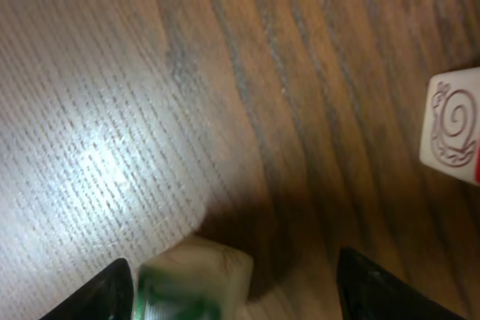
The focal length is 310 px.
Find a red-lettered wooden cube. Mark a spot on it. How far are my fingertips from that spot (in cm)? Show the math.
Where the fingertips would meet: at (225, 279), depth ≈ 9.5 cm
Red-lettered wooden cube: at (475, 127), depth ≈ 7.7 cm
Ahead = object depth − fingertip depth = 7.7 − 9.5 = -1.8 cm
Right of the fingertips ≈ 6.4 cm
Down from the fingertips ≈ -4.5 cm
Straight-line distance = √(ahead² + right² + down²) = √((-1.8)² + 6.4² + (-4.5)²) = 8.0 cm
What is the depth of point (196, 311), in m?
0.09
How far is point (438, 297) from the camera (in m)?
0.12
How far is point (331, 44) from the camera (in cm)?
10.2
